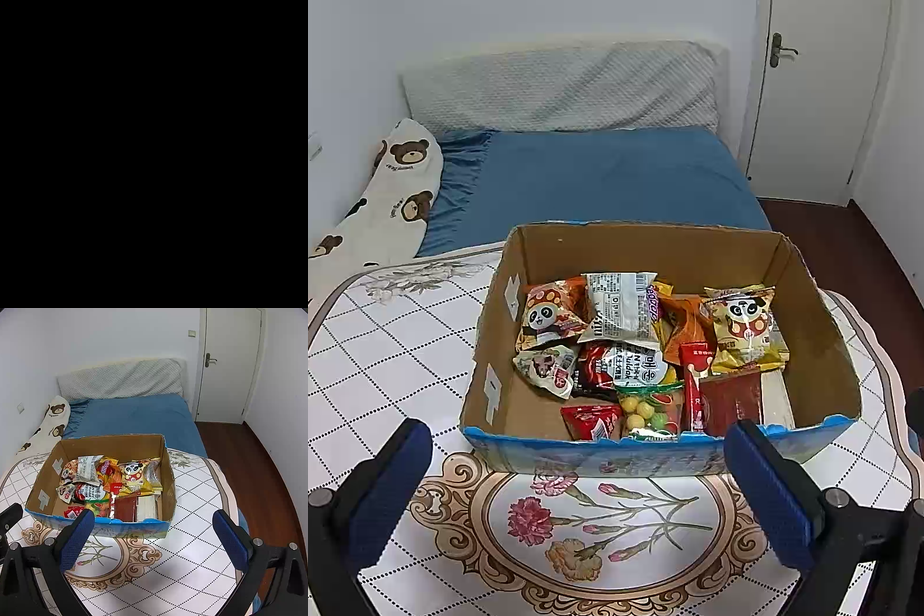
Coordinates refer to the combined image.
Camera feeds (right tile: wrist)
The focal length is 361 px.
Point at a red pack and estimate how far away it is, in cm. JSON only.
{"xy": [591, 423], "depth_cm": 33.6}
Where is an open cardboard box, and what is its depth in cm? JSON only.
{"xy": [824, 364], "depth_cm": 29.8}
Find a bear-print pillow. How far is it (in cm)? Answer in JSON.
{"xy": [393, 195], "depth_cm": 119.6}
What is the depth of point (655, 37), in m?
1.25
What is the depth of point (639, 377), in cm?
37.6
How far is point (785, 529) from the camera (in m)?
0.07
